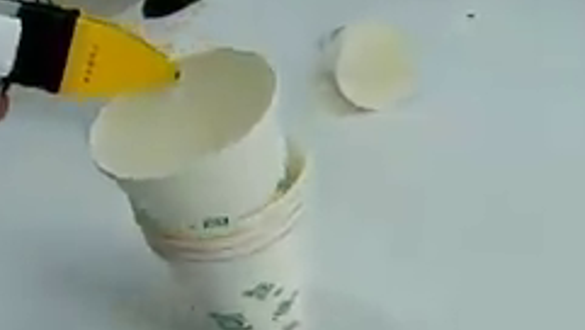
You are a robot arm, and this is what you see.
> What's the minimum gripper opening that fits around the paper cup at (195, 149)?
Best guess: 5.8 centimeters.
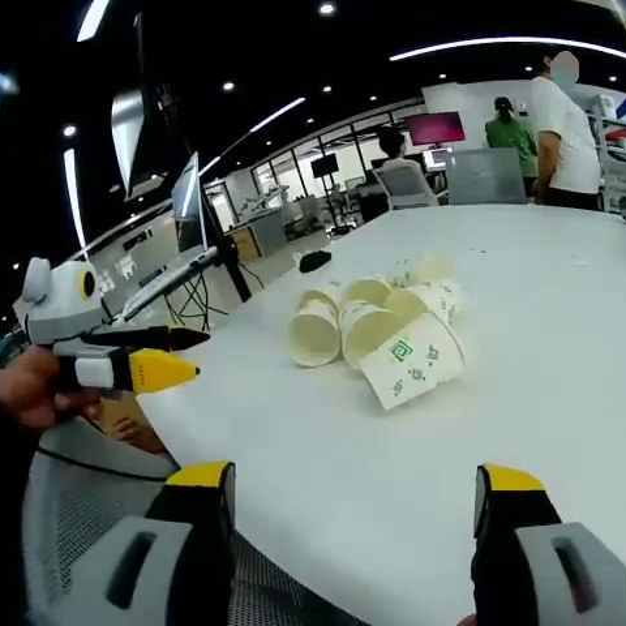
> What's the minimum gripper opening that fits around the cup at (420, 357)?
Best guess: 5.7 centimeters.
